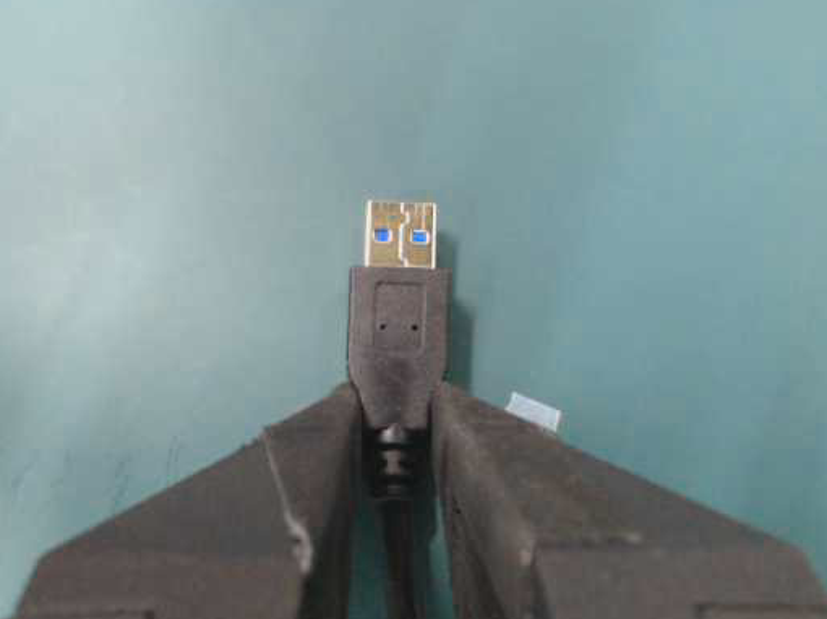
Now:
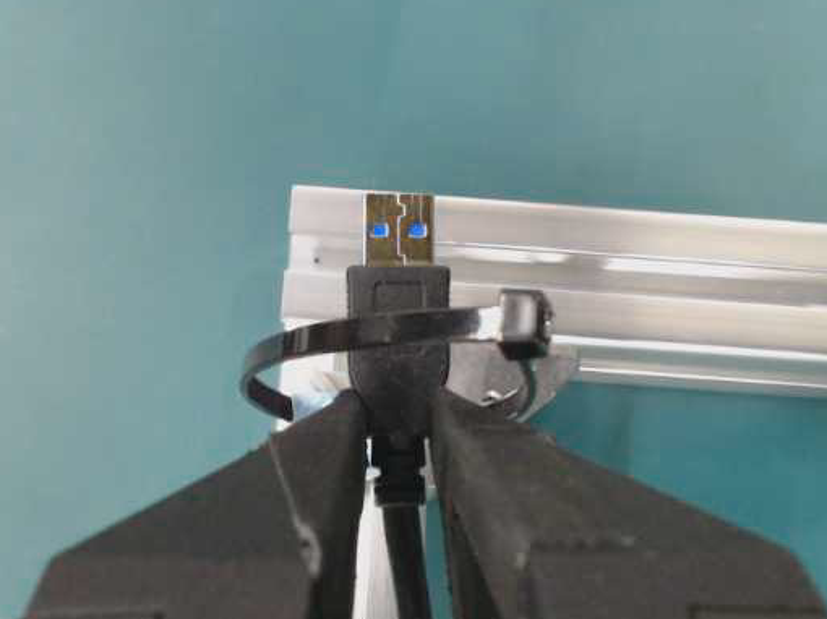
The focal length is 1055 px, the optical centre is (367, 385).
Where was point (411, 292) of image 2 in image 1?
moved
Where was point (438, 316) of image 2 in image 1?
moved
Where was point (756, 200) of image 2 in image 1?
out of view
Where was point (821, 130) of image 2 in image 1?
out of view
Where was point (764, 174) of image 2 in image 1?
out of view
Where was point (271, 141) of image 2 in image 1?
out of view
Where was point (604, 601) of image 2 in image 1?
on the gripper
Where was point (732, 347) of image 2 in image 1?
out of view
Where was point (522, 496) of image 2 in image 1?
on the gripper
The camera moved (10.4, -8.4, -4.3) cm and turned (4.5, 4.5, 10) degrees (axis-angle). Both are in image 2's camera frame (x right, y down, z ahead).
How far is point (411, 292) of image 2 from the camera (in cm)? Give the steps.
Match in image 1: it moved, so can't triangulate
Depth ≈ 16.2 cm
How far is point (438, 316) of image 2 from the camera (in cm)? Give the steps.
Match in image 1: it moved, so can't triangulate
Depth ≈ 15.2 cm
